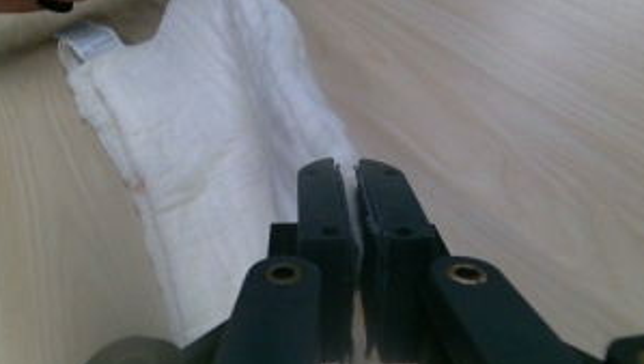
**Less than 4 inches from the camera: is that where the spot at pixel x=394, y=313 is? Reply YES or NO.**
YES

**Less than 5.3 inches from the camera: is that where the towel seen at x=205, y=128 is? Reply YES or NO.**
NO

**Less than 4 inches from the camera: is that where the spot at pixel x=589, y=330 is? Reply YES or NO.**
NO

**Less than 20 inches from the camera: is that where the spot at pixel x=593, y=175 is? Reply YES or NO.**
YES

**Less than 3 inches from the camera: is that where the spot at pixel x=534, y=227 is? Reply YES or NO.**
NO

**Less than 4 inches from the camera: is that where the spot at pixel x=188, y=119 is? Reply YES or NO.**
NO

